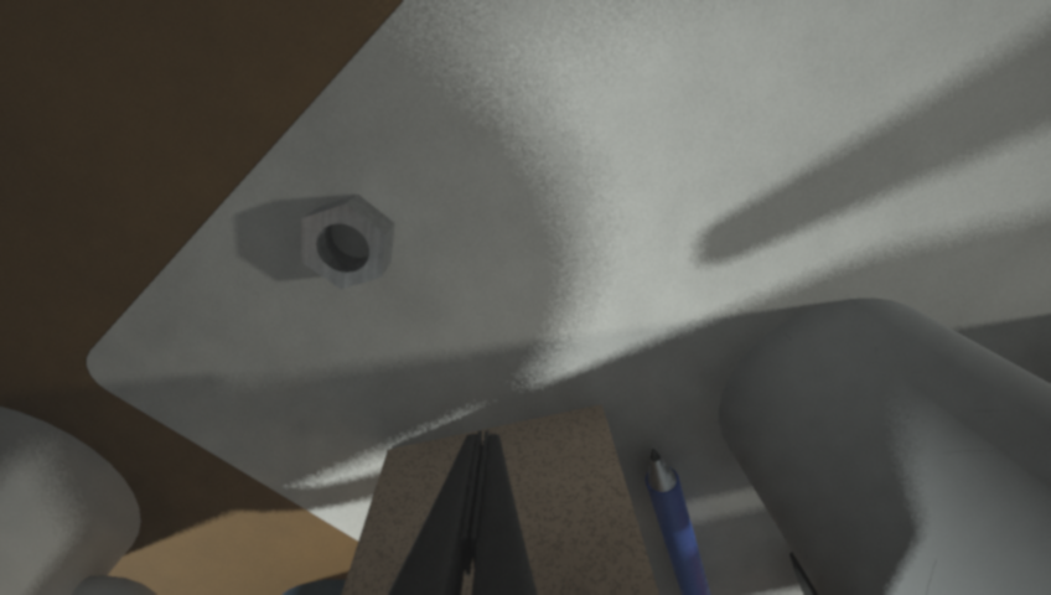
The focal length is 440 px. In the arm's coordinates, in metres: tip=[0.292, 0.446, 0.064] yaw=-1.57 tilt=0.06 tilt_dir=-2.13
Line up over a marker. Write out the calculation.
Marker: pixel (676, 526)
Going straight down, the gripper lands at: (489, 350)
Offset right in the picture ~ 0.063 m
Offset up in the picture ~ -0.068 m
Picture right, in the arm's axes = (cos(yaw), sin(yaw)) = (cos(-1.57), sin(-1.57)) = (0.001, -1.000)
Picture up, in the arm's axes = (-sin(yaw), cos(yaw)) = (1.000, 0.001)
Move = offset right * picture right + offset up * picture up = 0.063 * (0.001, -1.000) + (-0.068) * (1.000, 0.001) = (-0.068, -0.063) m
Goal = tip + move = (0.292, 0.446) + (-0.068, -0.063) = (0.224, 0.383) m
Distance to move = sqrt((-0.068)**2 + (-0.063)**2) = 0.093 m
Already lined up (within 0.02 m)? 0.093 >= 0.02, so no
